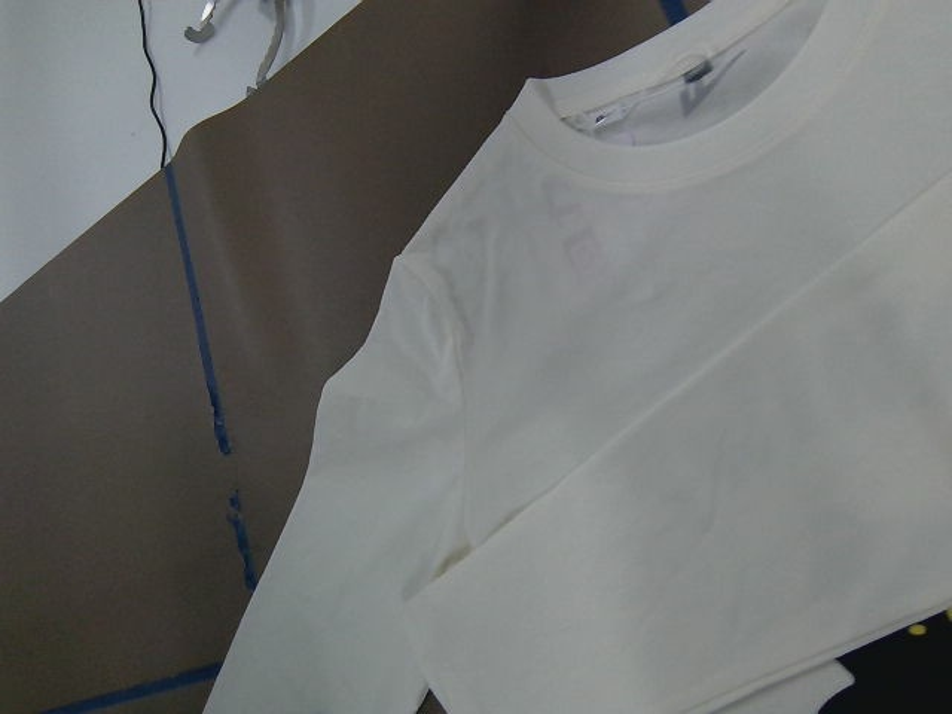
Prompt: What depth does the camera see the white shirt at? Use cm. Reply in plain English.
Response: The camera is separated from the white shirt by 35.1 cm.

